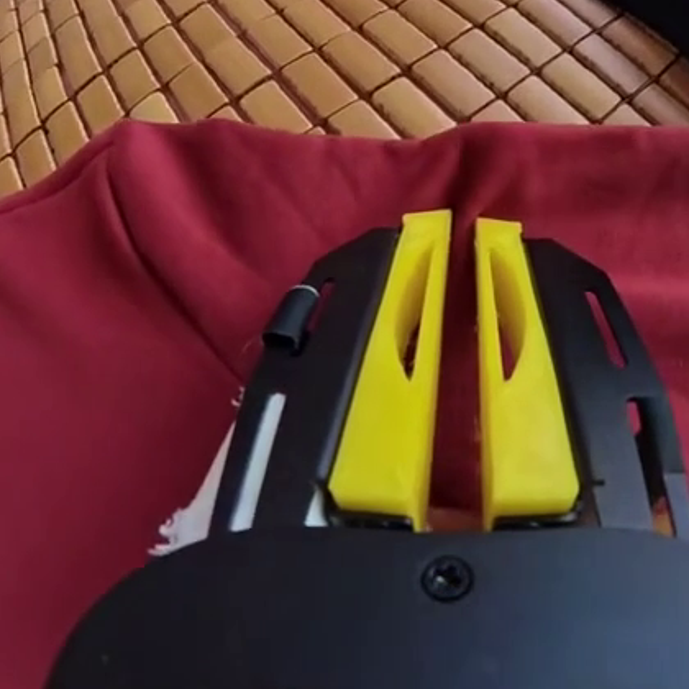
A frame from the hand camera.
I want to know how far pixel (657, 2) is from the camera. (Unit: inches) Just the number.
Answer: 6.3
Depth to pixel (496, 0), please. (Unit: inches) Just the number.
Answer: 7.6
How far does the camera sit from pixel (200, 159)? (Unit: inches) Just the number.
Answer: 7.6
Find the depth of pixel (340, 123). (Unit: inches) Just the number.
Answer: 7.9
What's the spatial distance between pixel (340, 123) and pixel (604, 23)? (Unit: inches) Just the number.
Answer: 6.3
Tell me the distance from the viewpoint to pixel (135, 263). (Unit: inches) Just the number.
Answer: 7.7
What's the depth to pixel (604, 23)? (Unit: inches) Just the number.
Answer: 7.0
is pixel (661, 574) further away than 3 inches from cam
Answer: Nope
